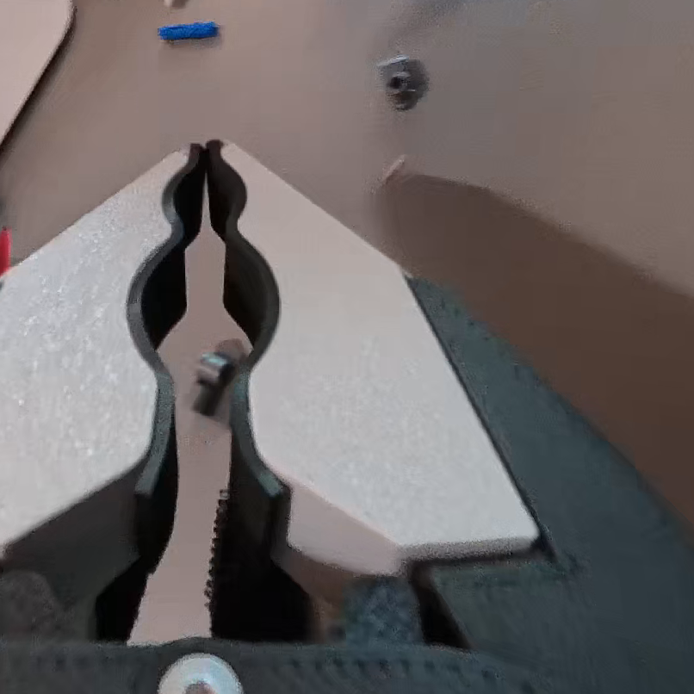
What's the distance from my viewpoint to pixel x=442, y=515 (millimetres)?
Roughly 73mm
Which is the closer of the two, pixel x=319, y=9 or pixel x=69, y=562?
Pixel x=69, y=562
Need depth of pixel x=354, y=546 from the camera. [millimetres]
Roughly 70mm
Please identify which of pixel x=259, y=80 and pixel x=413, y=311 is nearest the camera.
Pixel x=413, y=311
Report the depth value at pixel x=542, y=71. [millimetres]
Roughly 190mm
